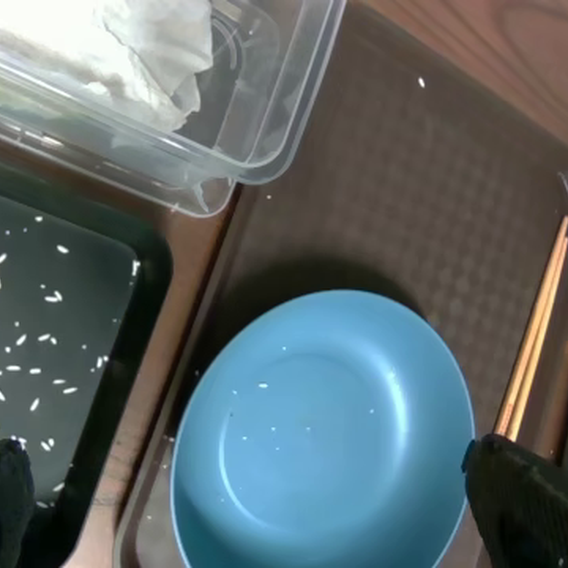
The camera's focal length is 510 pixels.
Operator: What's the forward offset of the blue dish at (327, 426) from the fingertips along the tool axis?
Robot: 19.3 cm
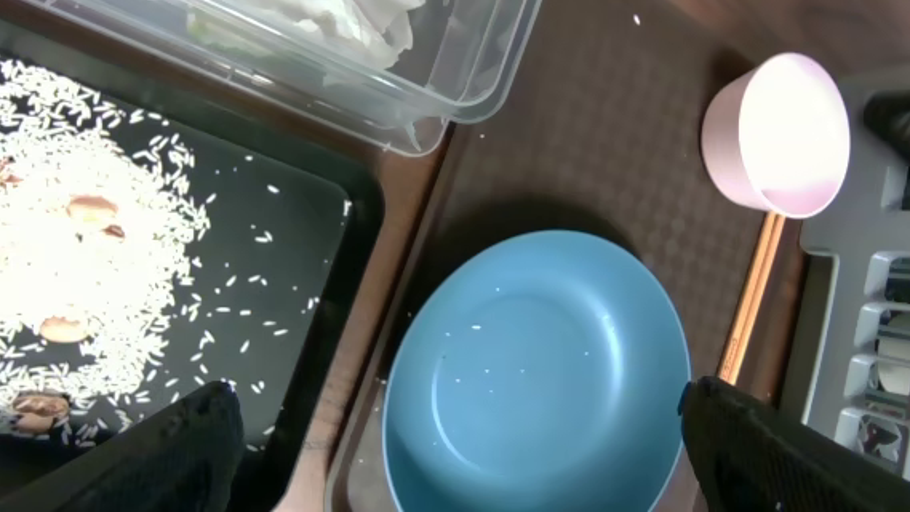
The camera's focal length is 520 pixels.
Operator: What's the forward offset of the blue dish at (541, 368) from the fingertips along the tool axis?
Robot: 19.2 cm
